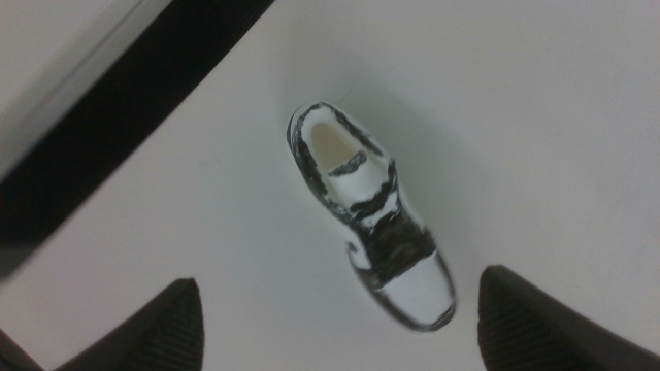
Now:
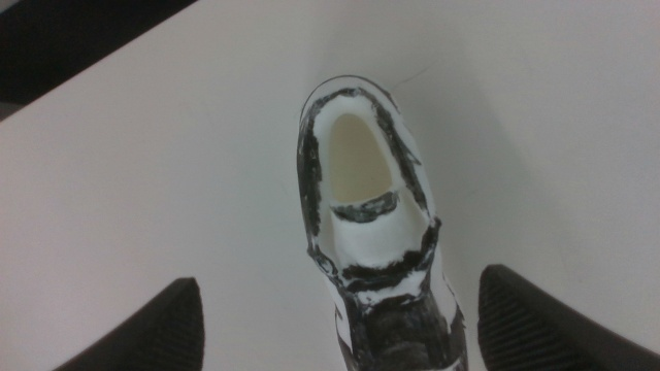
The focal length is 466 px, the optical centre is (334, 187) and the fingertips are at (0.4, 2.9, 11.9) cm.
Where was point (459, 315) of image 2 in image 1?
[426, 228]
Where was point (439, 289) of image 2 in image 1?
[408, 206]
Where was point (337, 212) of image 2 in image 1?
[335, 173]
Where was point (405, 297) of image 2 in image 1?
[390, 214]
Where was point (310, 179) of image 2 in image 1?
[310, 167]
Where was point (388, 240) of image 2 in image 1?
[368, 180]
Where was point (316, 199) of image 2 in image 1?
[318, 176]
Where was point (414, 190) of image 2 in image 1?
[372, 149]
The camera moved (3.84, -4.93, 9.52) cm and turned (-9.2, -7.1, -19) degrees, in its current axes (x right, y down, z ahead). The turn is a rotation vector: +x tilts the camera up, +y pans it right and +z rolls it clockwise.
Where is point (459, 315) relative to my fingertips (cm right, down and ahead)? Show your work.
In image 1: (426, 228)
Lens distortion: small
With the camera's turn undone = (426, 228) rotated by (9.2, 7.1, 19) degrees = (479, 193)
Disparity in y = 193 - 315 = -122 px
Pixels from centre = 193 - 187 = 6 px
Depth = (focal length * move down - pixels from centre * move ahead) / disparity = (466 * (-4.93) - 6 * 9.52) / (-122) = (-2297.38 - 57.12) / (-122) = -2354.5 / (-122) = 19.3 cm
Right of the camera = (x - centre x) * depth / focal length = (459 - 334) * 19.3 / 466 = 5.2 cm
Down from the camera = (y - centre y) * depth / focal length = (315 - 187) * 19.3 / 466 = 5.3 cm
Offset = (right, down, depth) - fingertips = (5.2, 5.3, 19.3) - (0.4, 2.9, 11.9) = (4.8, 2.4, 7.4) cm
Is that point where the fingertips would close? no
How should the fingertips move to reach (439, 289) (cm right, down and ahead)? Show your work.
In image 1: (408, 206)
Lens distortion: small
With the camera's turn undone = (408, 206) rotated by (9.2, 7.1, 19) degrees = (470, 165)
Disparity in y = 165 - 289 = -124 px
Pixels from centre = 165 - 187 = -22 px
Depth = (focal length * move down - pixels from centre * move ahead) / disparity = (466 * (-4.93) - (-22) * 9.52) / (-124) = (-2297.38 - (-209.44)) / (-124) = -2087.94 / (-124) = 16.8 cm
Right of the camera = (x - centre x) * depth / focal length = (439 - 334) * 16.8 / 466 = 3.8 cm
Down from the camera = (y - centre y) * depth / focal length = (289 - 187) * 16.8 / 466 = 3.7 cm
Offset = (right, down, depth) - fingertips = (3.8, 3.7, 16.8) - (0.4, 2.9, 11.9) = (3.4, 0.8, 4.9) cm
Is that point where the fingertips would close? no
